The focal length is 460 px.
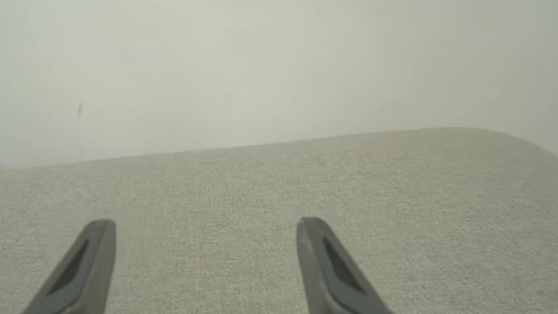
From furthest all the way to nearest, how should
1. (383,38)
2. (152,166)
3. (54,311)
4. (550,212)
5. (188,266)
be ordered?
(383,38) > (152,166) > (550,212) > (188,266) > (54,311)

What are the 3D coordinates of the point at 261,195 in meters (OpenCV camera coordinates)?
(-0.013, 0.027, 0.325)

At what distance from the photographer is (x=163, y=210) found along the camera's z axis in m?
0.30

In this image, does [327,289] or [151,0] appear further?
[151,0]

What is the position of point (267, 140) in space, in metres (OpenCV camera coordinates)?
(-0.015, -0.020, 0.565)

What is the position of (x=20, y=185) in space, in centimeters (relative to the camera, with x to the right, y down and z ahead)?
(-20.3, 2.2, 33.8)

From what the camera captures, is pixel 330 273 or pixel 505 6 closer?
pixel 330 273

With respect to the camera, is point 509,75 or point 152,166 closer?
point 152,166

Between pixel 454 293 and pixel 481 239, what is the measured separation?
0.06 meters

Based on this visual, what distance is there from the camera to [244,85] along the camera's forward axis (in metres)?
0.53

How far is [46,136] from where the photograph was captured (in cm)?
51.4

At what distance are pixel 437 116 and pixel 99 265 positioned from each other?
1.828 ft

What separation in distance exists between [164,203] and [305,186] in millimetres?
102

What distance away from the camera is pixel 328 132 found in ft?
1.89

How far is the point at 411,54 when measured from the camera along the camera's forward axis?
549 mm

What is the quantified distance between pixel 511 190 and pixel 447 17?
26.1 centimetres

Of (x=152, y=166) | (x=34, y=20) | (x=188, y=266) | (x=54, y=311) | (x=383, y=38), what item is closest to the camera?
(x=54, y=311)

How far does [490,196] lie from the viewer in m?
0.34

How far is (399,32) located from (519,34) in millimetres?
141

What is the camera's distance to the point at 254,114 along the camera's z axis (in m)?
0.55

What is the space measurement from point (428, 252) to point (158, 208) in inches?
6.79

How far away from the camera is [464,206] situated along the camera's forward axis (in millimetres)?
321

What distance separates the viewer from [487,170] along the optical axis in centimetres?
37.5
